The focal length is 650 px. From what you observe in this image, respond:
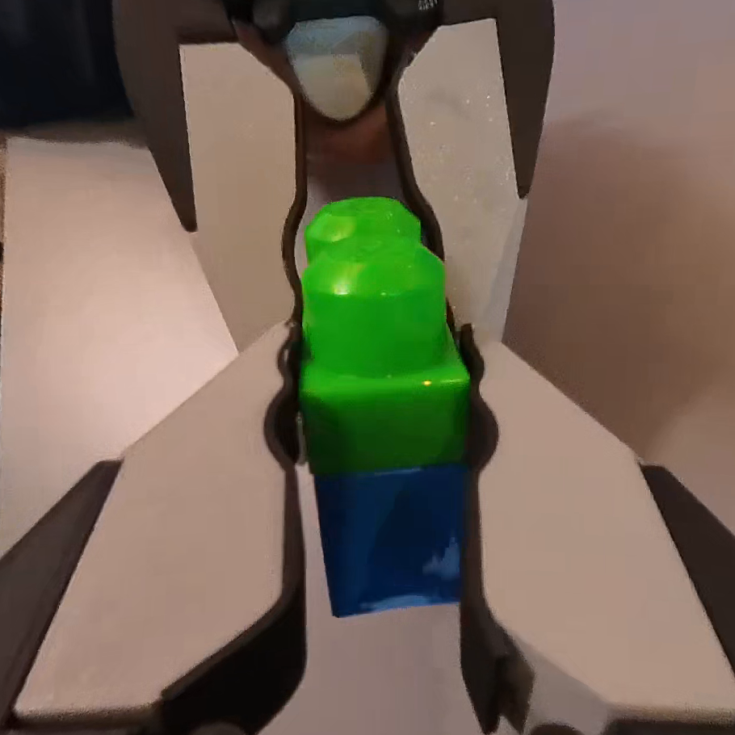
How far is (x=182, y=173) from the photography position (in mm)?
151

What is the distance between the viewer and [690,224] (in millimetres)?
231

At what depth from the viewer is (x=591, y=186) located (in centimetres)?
24.5

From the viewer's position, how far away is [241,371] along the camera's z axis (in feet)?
0.377

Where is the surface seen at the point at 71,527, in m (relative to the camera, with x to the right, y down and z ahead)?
(-0.037, 0.021, 0.083)

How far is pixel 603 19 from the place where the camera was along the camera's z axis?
0.270m

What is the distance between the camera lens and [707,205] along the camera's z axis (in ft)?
0.763

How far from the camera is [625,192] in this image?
24.1 cm

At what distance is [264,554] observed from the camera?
0.256ft

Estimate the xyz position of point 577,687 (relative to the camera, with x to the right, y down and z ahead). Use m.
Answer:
(0.021, 0.032, 0.063)

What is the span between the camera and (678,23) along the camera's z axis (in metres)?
0.262
